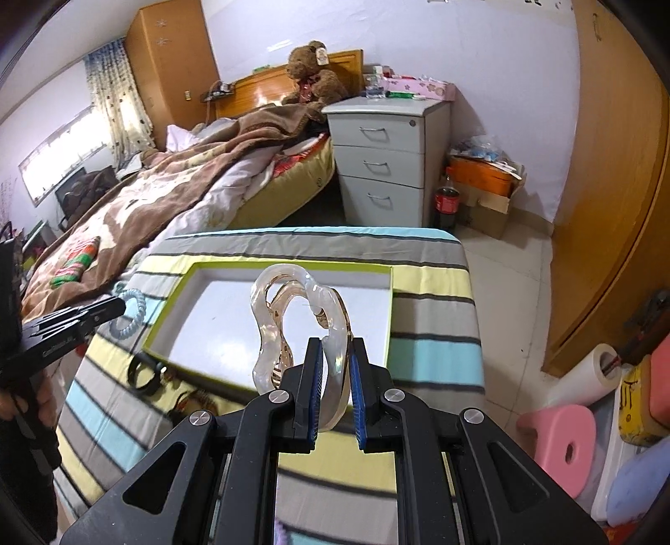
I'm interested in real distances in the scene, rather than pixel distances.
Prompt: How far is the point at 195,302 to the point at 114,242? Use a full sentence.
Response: A straight line from the point at 195,302 to the point at 114,242 would be 73 cm long.

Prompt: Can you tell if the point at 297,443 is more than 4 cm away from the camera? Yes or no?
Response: yes

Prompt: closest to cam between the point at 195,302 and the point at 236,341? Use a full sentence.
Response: Of the point at 195,302 and the point at 236,341, the shallower in depth is the point at 236,341.

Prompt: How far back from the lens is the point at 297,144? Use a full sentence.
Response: Along the camera's viewing axis, the point at 297,144 is 98 cm out.

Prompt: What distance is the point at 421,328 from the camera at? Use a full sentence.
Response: The picture puts the point at 421,328 at a depth of 25 cm.

